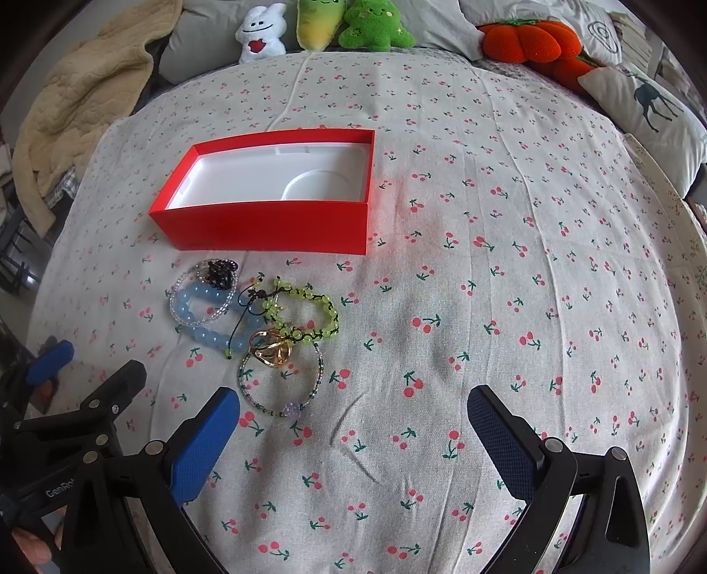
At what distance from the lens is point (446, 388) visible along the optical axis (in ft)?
0.520

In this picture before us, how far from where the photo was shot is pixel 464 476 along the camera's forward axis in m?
0.128

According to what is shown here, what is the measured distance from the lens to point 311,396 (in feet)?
0.523

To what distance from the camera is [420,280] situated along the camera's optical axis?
186 millimetres

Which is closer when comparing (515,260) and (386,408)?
(386,408)

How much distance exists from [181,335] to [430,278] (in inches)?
7.58

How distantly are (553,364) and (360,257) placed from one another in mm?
166

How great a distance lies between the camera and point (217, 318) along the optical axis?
0.187m

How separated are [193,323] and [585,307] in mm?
321

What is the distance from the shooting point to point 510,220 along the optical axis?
20.8cm

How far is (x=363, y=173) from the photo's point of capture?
0.185 meters

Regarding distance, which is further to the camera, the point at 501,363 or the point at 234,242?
the point at 234,242

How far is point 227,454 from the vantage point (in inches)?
5.63

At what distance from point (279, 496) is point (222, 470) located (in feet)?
0.137

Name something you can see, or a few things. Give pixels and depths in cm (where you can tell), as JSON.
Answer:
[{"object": "yellow-green bracelet", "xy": [309, 316]}, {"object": "thin dark bracelet", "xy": [283, 384]}, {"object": "red box", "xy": [269, 225], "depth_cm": 17.8}, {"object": "blue bead bracelet", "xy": [207, 333]}, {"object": "deer pillow", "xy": [650, 100]}, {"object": "orange plush", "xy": [525, 37]}]

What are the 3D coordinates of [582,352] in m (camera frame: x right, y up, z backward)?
(0.178, -0.033, -0.156)

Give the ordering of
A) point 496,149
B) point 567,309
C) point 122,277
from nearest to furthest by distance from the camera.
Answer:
1. point 567,309
2. point 122,277
3. point 496,149

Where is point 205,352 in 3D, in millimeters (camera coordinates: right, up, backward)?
(-108, -30, -175)
